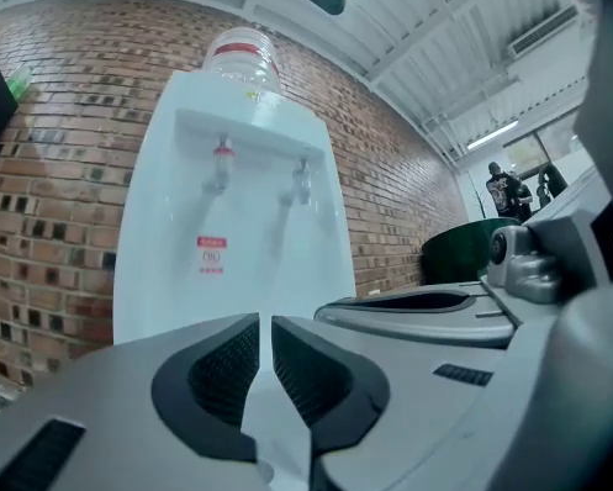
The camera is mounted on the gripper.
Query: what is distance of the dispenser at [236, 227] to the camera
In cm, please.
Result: I'd estimate 21.3 cm.
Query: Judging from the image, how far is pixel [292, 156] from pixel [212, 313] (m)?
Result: My estimate is 0.253 m.
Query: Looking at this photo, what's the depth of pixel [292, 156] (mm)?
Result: Around 278 mm.
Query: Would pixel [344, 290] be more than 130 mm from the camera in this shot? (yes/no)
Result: Yes.
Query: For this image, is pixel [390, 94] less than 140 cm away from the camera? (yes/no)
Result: No.
